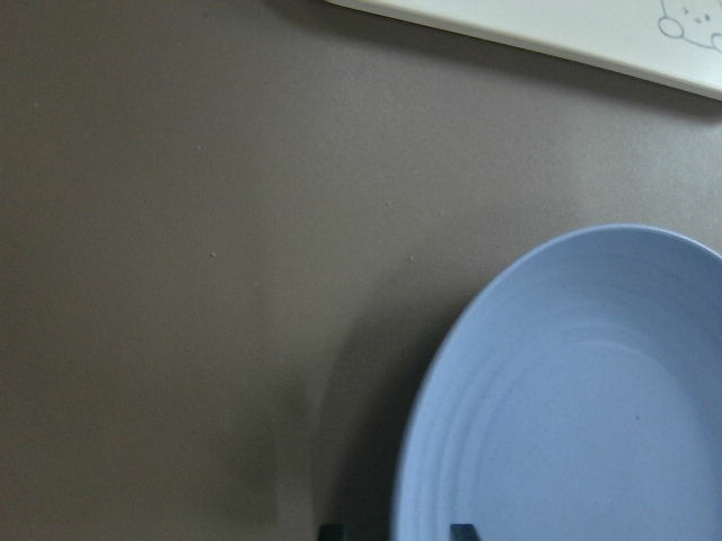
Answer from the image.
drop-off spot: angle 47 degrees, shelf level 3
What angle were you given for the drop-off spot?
The drop-off spot's angle is 47 degrees.

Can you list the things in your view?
A blue dish, a white object with a cartoon drawing, a grey-brown surface, and dark gripper tips

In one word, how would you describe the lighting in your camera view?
Dim

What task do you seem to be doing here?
Perhaps reaching for or placing tableware

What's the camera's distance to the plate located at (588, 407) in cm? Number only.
22.3

